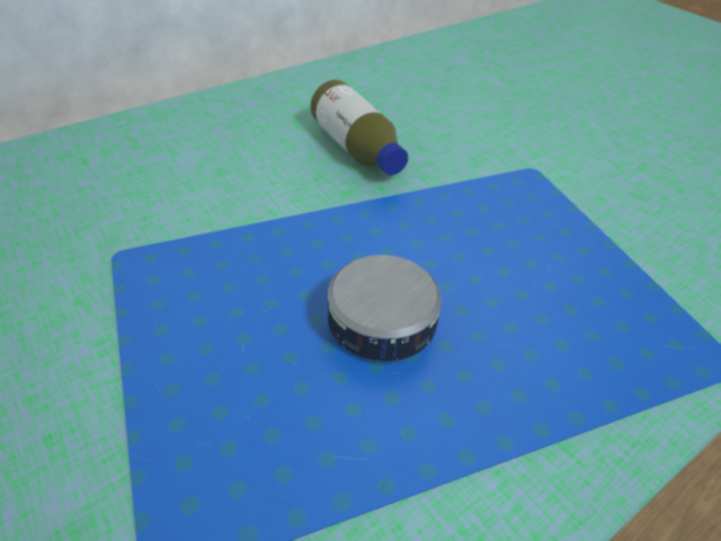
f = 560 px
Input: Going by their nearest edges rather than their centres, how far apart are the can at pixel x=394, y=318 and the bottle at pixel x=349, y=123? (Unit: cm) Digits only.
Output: 13.6
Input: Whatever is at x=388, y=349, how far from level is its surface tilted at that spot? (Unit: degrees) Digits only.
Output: 90
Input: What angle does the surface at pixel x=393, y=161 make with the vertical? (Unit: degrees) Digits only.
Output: 0
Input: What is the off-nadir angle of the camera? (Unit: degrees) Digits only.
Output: 46
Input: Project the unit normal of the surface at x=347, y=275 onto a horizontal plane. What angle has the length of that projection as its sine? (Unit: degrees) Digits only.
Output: 1
